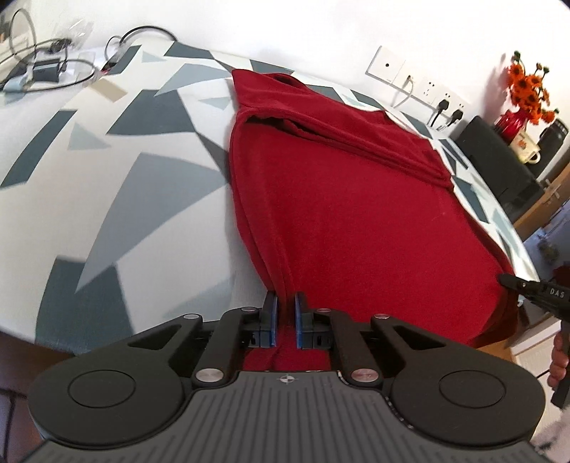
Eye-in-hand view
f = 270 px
The depth offset of the spot at pixel 465,92 relative to the spot at pixel 199,258 is four hundred twenty-four millimetres.
Between the spot at pixel 383,53 and the patterned table at 107,178, the one lying at greater depth is the spot at pixel 383,53.
When the spot at pixel 445,359 and the spot at pixel 290,239 are compared by camera distance, the farther is the spot at pixel 290,239.
The Euclidean distance from the spot at pixel 235,271 to the patterned table at 107,178 measures one hundred fifty-three millimetres.
A straight line from the spot at pixel 353,282 to the spot at pixel 290,239 would be sixty-three millimetres long.
